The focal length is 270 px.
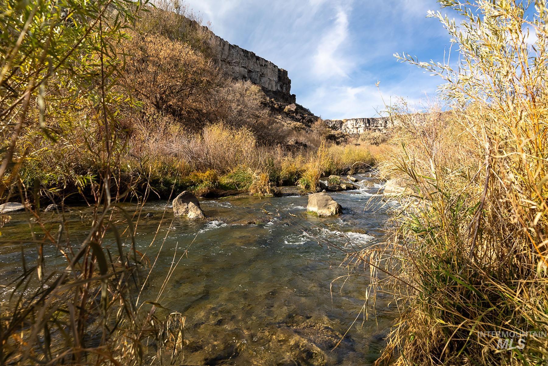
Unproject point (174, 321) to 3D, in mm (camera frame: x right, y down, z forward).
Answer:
(-560, 782, 1508)

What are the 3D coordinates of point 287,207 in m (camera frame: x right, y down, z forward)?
(0.40, 0.71, 7.68)

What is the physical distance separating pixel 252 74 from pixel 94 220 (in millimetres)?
45798

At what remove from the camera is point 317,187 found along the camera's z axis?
10.4 metres

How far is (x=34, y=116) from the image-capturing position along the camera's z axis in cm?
171

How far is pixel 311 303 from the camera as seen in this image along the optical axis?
2920 millimetres

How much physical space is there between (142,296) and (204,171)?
7.90m

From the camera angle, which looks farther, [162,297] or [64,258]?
[64,258]

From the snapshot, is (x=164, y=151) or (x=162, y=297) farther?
(x=164, y=151)

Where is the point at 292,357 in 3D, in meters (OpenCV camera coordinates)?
(0.14, 1.38, 2.11)

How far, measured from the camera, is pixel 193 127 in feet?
51.6

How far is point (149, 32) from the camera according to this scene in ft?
58.3

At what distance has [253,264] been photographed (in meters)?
3.98

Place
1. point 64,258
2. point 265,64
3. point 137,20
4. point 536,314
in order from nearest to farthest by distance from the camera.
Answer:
point 536,314 < point 64,258 < point 137,20 < point 265,64

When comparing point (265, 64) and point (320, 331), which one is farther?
point (265, 64)

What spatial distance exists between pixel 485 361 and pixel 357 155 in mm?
17058

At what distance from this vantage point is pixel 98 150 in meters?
1.06

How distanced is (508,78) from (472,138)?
2.30ft

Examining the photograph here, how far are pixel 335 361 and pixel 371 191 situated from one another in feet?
29.2

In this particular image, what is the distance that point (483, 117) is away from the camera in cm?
165

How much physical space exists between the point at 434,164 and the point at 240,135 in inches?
424

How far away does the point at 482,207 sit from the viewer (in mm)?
1434

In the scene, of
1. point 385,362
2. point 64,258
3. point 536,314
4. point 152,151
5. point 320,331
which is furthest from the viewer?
point 152,151
